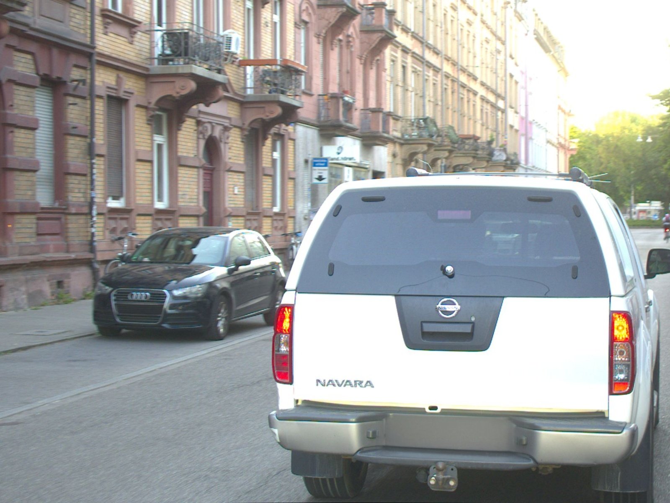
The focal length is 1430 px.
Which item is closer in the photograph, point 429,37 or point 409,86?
point 409,86

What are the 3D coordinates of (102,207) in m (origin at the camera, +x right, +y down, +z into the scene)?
(-4.22, -0.79, 26.12)

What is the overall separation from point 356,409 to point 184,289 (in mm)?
11484

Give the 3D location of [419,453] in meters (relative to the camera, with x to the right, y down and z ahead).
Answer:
(0.39, 0.92, 6.58)

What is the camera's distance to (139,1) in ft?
92.0

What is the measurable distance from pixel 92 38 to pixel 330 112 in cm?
1768

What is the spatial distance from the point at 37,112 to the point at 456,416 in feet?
59.1

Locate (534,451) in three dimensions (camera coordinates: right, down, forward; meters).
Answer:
(0.90, 0.89, 6.44)

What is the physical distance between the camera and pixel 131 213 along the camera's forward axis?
2755cm

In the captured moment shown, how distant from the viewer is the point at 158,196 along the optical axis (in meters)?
28.9

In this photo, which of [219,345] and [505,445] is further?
[219,345]

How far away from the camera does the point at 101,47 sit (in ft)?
84.2

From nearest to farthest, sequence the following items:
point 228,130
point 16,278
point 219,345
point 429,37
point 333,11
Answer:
point 219,345
point 16,278
point 228,130
point 333,11
point 429,37

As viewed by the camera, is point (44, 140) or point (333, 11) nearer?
point (44, 140)

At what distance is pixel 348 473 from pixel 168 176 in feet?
75.2

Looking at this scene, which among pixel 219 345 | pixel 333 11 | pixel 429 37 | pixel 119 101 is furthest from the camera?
pixel 429 37

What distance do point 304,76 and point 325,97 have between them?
6.14m

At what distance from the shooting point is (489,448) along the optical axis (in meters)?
6.47

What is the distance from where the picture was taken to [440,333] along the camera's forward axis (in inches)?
256

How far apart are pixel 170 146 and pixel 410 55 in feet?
87.7

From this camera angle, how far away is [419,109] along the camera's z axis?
5766 centimetres

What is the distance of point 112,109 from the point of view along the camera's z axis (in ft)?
87.0

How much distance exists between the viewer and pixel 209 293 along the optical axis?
59.0 feet
